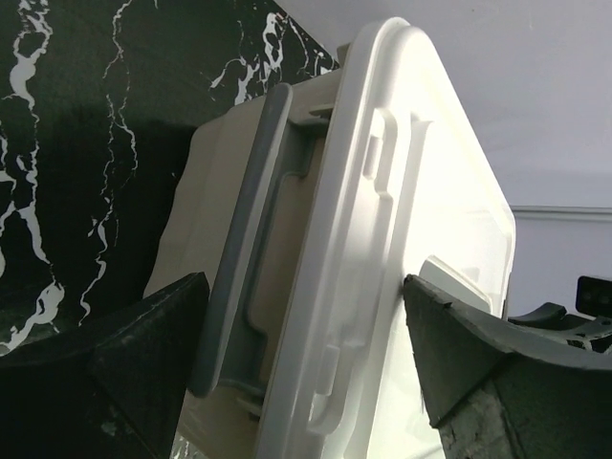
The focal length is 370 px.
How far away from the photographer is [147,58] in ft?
0.715

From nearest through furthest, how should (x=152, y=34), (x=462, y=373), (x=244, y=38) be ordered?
(x=462, y=373) → (x=152, y=34) → (x=244, y=38)

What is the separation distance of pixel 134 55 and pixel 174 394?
189 mm

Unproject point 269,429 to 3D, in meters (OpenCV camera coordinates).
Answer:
(-0.011, 0.058, 0.109)

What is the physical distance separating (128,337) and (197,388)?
4.4 cm

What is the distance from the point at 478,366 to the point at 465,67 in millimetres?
356

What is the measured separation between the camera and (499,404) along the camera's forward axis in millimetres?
75

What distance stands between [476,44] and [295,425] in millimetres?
342

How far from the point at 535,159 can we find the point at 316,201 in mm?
604

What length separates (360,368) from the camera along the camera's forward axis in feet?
0.423

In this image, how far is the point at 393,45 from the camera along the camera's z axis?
13.8 centimetres

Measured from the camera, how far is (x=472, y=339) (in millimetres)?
87

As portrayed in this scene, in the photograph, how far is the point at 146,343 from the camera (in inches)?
3.74

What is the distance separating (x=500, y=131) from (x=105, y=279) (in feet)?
1.656

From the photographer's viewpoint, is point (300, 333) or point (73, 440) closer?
point (73, 440)

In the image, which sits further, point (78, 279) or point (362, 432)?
point (78, 279)

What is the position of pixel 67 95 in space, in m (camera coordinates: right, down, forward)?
(-0.121, -0.069, 0.186)

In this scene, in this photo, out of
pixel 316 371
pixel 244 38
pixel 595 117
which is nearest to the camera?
pixel 316 371

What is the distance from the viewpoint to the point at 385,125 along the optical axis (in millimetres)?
135

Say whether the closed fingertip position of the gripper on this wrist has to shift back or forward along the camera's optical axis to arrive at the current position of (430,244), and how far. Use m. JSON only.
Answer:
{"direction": "forward", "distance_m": 0.019}

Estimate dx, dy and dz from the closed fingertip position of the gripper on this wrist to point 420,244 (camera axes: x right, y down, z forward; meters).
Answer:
(0.049, -0.015, 0.008)

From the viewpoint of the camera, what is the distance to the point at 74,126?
18.9 cm

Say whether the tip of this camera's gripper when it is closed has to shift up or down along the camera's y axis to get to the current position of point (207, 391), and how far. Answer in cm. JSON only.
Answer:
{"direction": "down", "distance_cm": 3.2}

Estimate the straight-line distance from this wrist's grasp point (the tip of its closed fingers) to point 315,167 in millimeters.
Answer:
46

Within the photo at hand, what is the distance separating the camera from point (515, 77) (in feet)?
1.198

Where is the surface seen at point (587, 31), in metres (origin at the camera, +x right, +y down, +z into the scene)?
(0.217, -0.157, 0.287)

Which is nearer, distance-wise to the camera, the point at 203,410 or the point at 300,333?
the point at 300,333
